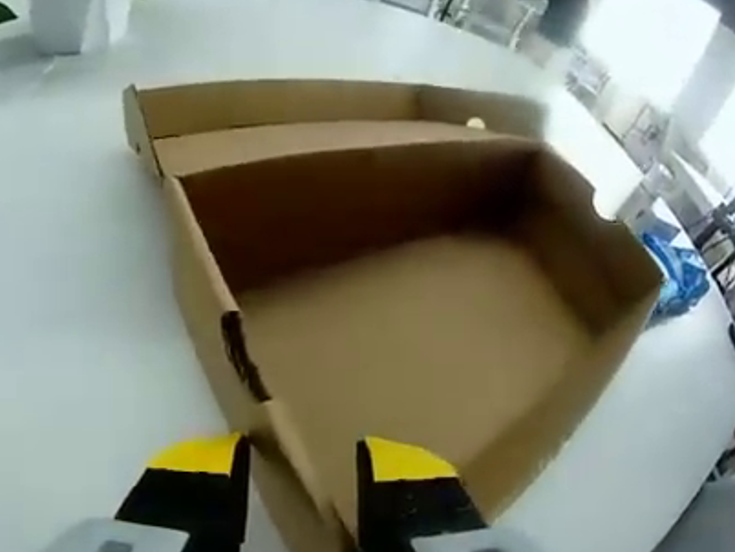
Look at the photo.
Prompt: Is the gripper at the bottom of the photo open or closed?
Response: The gripper is open, with a gap between its two fingers.

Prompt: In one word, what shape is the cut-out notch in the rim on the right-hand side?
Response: Semicircular

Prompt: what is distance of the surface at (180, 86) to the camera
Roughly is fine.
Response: about 21 cm

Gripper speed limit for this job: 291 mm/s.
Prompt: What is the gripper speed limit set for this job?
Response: 291 mm/s

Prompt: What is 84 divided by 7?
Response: 84 divided by 7 is 12.

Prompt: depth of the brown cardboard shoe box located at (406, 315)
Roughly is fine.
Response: about 23 cm

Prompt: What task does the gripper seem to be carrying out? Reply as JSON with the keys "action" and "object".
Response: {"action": "grasp the edge", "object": "cardboard box"}

